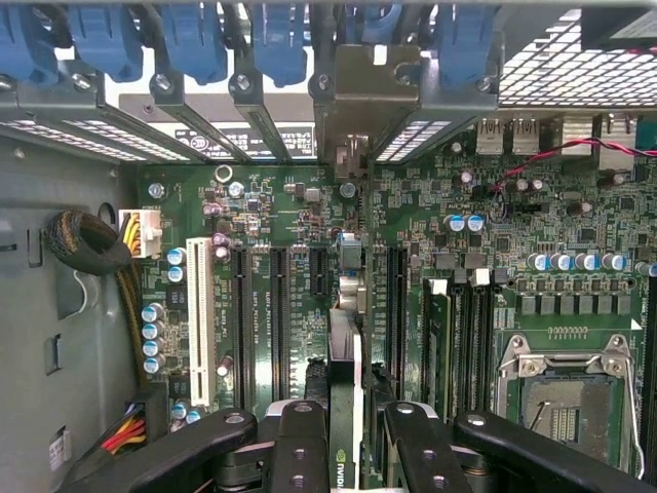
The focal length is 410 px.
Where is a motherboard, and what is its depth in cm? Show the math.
Pixel: (494, 293)
Edge pixels: (145, 320), (649, 297)
Span in pixels = sqrt((649 - 145)^2 + (320 - 297)^2) = 505 px
Actual span ≈ 27.1 cm
Distance = focal length * actual span / span in pixels = 410 * 27.1 / 505 = 22.0 cm
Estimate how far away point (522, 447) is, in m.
0.088
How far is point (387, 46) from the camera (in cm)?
9.7
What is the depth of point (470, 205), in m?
0.213
